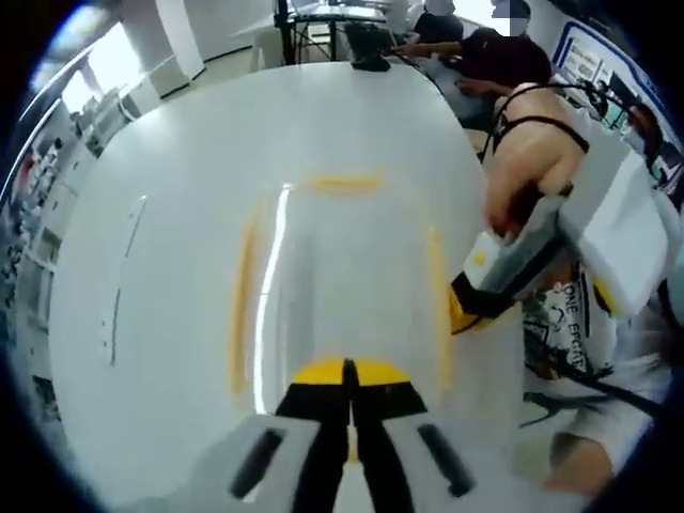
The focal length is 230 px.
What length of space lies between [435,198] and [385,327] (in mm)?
163

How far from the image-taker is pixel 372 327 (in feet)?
0.65

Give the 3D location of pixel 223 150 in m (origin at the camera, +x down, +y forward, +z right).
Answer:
(-0.170, 0.295, -0.196)

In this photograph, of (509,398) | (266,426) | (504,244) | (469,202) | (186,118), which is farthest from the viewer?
(186,118)

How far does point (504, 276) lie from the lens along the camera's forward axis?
0.10 metres

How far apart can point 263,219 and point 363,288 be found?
135 mm

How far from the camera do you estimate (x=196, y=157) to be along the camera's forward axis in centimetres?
29.4

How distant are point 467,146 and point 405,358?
32.0 centimetres

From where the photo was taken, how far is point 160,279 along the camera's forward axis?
216mm

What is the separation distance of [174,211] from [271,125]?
8.04 inches

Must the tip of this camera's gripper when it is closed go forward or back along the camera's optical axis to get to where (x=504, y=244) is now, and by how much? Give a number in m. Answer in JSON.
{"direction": "back", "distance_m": 0.028}

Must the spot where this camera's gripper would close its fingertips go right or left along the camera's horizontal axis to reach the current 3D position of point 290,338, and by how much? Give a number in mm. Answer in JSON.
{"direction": "left", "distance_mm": 49}

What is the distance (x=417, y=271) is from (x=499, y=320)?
0.367 ft

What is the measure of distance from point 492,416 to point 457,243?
0.20 meters

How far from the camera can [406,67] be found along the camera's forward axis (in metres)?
0.42

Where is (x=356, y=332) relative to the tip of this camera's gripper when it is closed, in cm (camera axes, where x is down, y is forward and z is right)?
(2.0, 7.3, 1.2)

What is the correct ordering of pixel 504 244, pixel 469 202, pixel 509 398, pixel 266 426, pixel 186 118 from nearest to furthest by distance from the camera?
pixel 266 426 < pixel 504 244 < pixel 509 398 < pixel 469 202 < pixel 186 118

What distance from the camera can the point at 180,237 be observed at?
23.7 centimetres

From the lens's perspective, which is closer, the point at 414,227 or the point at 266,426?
the point at 266,426

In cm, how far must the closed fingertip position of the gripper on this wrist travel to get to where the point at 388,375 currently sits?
4.6

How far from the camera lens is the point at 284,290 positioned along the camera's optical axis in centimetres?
21.3

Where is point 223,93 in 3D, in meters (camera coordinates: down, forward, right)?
(-0.402, 0.387, -0.302)

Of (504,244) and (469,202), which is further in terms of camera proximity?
(469,202)

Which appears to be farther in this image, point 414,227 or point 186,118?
point 186,118

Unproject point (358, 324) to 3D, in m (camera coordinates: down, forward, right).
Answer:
(0.063, 0.200, 0.012)

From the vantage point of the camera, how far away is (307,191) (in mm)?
256

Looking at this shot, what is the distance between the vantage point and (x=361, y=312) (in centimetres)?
20.4
